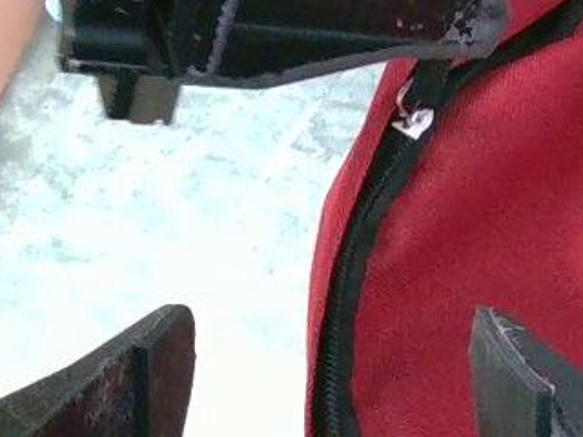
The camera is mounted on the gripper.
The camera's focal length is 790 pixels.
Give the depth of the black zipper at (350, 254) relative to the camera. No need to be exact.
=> 8in
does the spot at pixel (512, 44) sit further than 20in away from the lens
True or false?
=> false
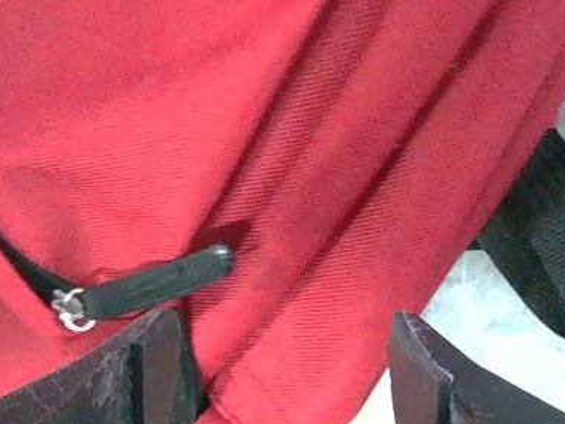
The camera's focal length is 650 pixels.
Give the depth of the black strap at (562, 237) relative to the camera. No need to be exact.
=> 7in
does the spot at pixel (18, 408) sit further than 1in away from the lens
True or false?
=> true
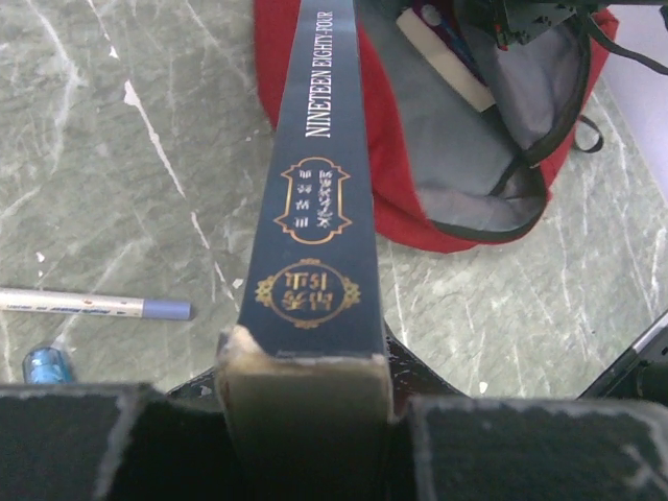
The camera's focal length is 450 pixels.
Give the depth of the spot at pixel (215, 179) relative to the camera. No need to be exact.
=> 14in
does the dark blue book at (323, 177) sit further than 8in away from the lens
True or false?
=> false
